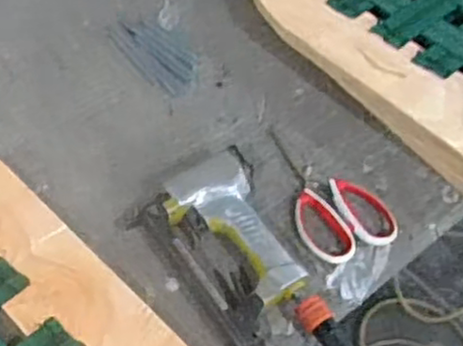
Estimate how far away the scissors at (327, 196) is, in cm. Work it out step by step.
Opposite edges: (274, 144), (398, 221)
True size across the line of sight: about 15.8 cm
Size in the image = sqrt((398 - 274)^2 + (221 - 144)^2) = 146 px
Focal length: about 700 px
Distance = focal length * true size / size in the image = 700 * 15.8 / 146 = 75.8 cm
